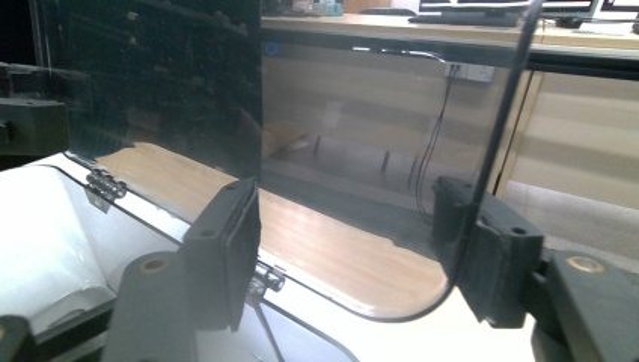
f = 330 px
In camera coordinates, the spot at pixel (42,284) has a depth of 8.4 inches.
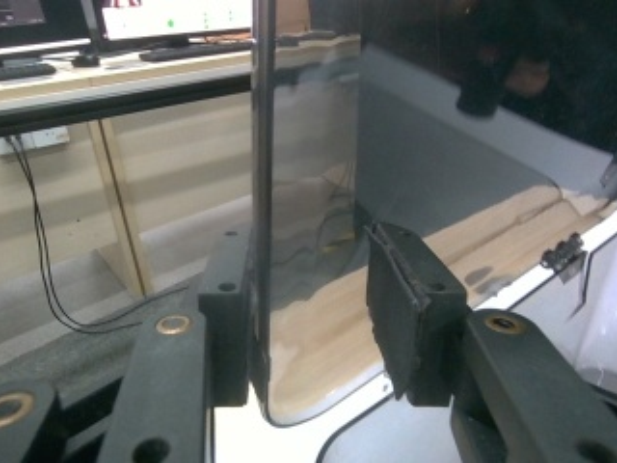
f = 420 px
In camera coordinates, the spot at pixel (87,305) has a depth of 54.2 inches.
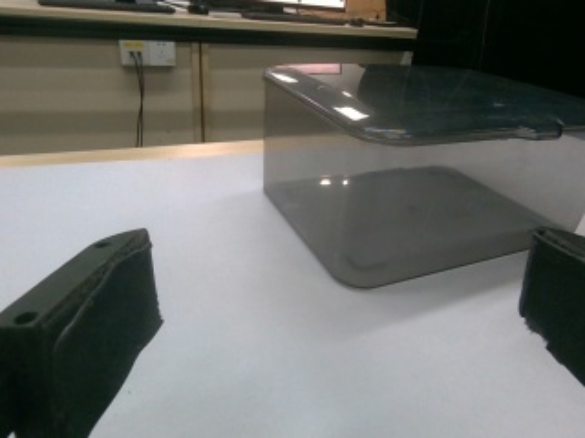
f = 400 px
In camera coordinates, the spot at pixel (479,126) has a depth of 8.4 inches.
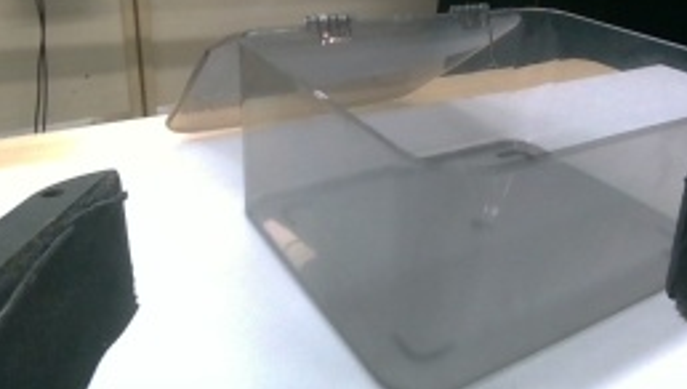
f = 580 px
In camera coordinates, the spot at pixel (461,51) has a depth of 14.6 inches.
